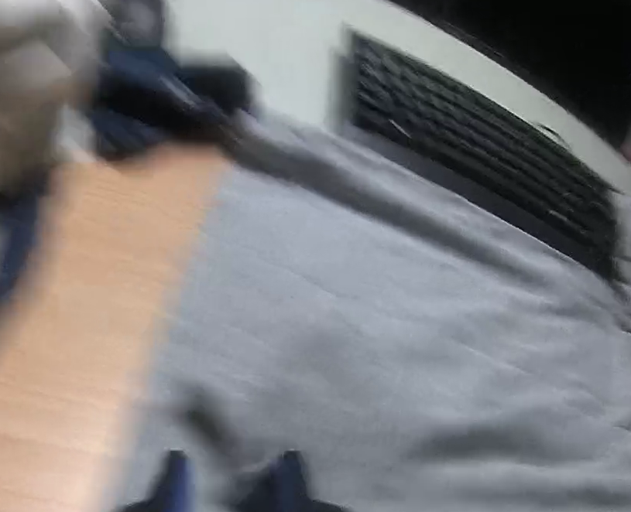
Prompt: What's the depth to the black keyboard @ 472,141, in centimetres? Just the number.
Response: 38.7

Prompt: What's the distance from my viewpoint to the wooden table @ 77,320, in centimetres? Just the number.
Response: 15.2

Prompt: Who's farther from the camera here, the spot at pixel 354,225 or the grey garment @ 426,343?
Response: spot at pixel 354,225

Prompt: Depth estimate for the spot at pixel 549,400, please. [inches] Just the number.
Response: 9.0

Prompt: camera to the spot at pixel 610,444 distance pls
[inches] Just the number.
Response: 8.8

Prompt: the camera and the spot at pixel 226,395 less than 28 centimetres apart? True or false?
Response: true

